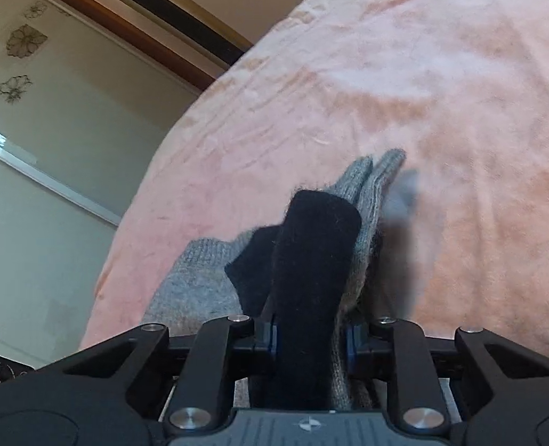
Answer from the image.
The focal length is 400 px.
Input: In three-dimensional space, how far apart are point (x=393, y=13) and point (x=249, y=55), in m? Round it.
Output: 0.38 meters
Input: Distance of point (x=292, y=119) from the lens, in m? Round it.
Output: 0.35 meters
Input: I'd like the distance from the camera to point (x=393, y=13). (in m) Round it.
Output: 0.29 meters
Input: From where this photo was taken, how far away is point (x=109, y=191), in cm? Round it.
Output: 114 centimeters
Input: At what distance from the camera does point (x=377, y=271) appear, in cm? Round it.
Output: 18 centimeters
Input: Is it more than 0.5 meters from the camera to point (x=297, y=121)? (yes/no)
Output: no
